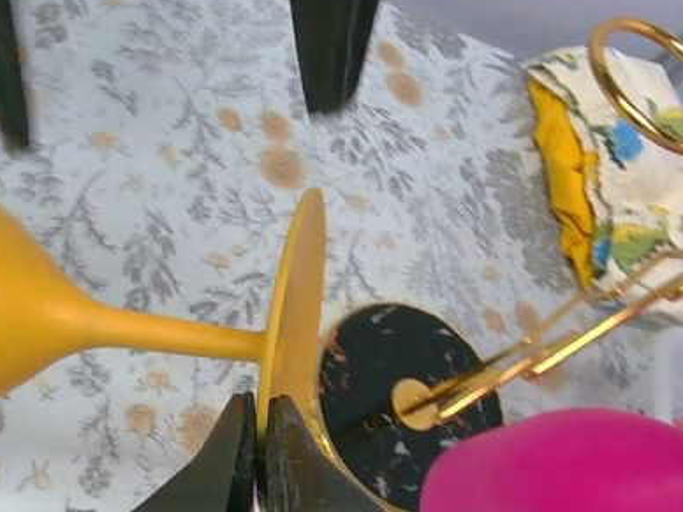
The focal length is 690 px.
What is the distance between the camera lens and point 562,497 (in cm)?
23.8

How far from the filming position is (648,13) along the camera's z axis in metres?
0.824

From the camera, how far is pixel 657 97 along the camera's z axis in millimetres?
769

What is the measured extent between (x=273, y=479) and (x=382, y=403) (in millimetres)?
366

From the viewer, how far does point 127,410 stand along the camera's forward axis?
38.7cm

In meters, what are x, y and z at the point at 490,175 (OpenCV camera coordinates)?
(0.135, -0.073, 0.663)

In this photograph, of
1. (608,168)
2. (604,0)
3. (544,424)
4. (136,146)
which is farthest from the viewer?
(604,0)

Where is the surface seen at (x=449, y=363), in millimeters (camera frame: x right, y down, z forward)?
(77, 77, 499)

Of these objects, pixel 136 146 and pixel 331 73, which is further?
pixel 136 146

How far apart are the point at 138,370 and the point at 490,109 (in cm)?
46.2

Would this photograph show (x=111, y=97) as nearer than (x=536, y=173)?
Yes

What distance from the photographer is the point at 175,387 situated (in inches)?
16.09

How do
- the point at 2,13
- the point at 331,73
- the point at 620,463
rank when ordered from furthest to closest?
the point at 620,463 > the point at 331,73 > the point at 2,13

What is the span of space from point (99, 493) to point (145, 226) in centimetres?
17.9

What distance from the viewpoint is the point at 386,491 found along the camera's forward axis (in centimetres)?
42.3

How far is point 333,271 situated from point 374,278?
0.116ft

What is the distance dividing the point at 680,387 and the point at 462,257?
0.622ft

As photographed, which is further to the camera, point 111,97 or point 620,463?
point 111,97

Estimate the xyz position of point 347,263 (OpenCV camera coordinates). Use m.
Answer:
(0.004, 0.006, 0.526)

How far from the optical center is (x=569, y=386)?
0.579 meters

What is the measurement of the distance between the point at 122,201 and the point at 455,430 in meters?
0.274

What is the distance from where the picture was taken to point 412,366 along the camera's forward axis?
18.93 inches

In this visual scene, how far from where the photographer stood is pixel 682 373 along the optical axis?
52.5 centimetres
